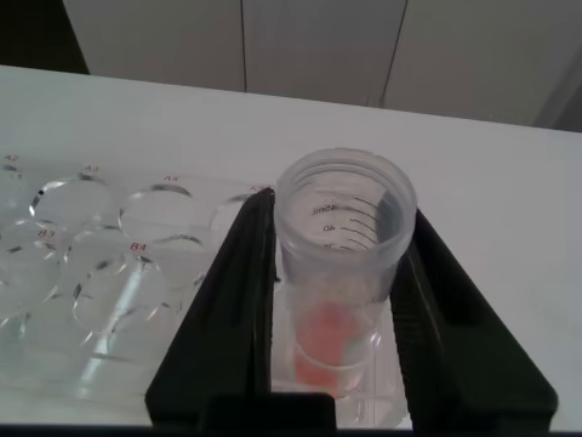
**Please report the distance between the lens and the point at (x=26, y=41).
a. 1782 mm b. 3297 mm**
a

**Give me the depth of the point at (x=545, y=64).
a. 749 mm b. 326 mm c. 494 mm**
a

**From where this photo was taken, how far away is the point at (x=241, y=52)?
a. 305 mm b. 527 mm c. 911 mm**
c

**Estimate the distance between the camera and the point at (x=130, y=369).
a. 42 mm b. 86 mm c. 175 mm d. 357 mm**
c

